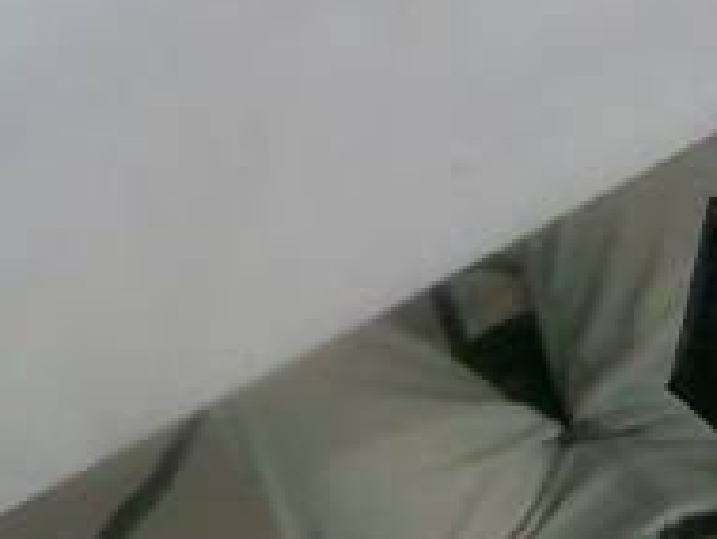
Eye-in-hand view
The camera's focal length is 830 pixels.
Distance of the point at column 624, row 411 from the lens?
0.568 m
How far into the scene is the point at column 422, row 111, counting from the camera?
0.355 m
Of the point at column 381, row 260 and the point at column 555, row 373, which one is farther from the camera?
the point at column 555, row 373
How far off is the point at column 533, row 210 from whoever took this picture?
0.373 m
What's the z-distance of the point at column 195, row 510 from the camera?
1.076 m
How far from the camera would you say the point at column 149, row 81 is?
0.331 m
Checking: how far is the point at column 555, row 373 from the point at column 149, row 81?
0.388 m
